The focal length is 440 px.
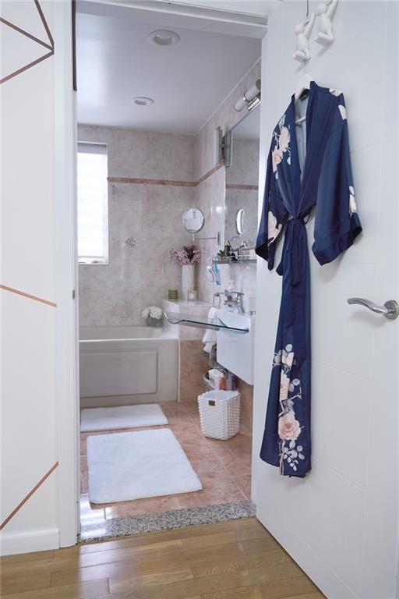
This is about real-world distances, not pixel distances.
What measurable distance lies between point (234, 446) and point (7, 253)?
191 centimetres

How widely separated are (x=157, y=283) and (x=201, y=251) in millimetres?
614

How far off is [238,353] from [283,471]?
106 cm

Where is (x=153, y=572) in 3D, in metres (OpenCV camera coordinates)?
(-0.17, 1.03, 1.67)

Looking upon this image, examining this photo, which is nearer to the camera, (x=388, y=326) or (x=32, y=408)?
(x=388, y=326)

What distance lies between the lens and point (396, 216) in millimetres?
1201

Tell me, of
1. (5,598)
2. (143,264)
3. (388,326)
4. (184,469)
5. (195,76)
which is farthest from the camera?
(143,264)

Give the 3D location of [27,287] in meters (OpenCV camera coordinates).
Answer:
(-0.68, -0.05, 1.76)

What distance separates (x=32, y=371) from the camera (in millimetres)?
1798

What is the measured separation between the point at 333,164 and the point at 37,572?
5.91 feet

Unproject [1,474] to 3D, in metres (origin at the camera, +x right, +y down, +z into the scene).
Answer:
(-0.79, 0.70, 1.77)

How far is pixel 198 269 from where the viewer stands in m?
4.52

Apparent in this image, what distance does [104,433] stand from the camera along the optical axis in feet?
10.1

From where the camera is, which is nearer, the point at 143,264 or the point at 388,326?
the point at 388,326

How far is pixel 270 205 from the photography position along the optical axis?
1850 millimetres

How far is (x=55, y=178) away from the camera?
1.76 metres

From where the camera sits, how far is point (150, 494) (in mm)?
2225

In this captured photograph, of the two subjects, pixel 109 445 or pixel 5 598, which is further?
pixel 109 445

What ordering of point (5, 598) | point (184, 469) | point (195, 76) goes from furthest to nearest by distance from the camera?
point (195, 76), point (184, 469), point (5, 598)

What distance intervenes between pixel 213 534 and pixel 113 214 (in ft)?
10.9

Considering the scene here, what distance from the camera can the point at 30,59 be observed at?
1702 mm

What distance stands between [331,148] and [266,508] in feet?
4.95

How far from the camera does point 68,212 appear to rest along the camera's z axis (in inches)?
70.1
